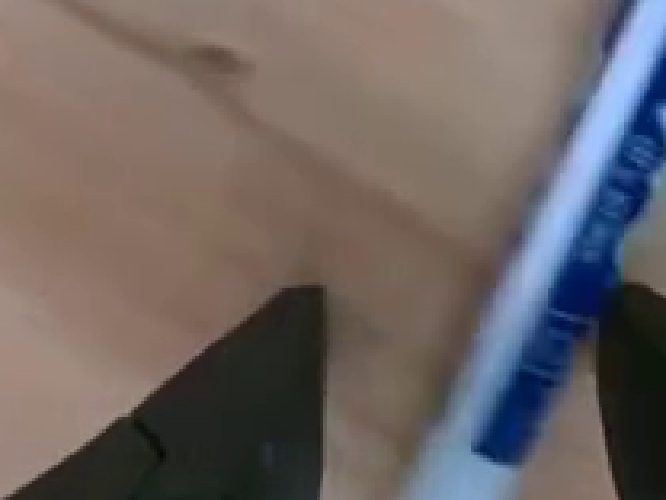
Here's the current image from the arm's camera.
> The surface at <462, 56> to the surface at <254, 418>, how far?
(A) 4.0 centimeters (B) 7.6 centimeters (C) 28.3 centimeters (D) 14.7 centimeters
A
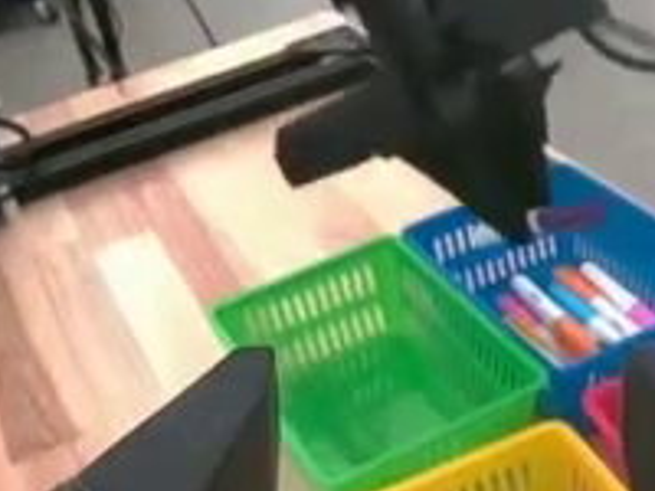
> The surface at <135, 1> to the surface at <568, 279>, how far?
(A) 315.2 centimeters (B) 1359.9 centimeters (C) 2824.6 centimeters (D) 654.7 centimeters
A
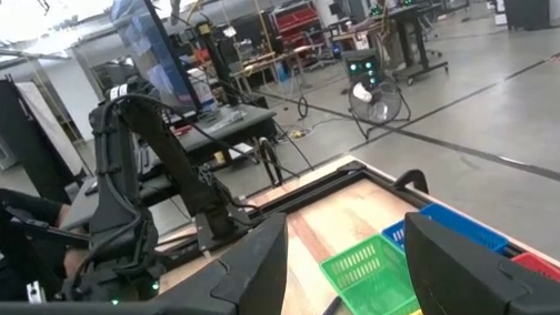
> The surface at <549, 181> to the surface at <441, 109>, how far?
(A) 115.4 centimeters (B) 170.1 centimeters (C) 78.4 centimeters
B
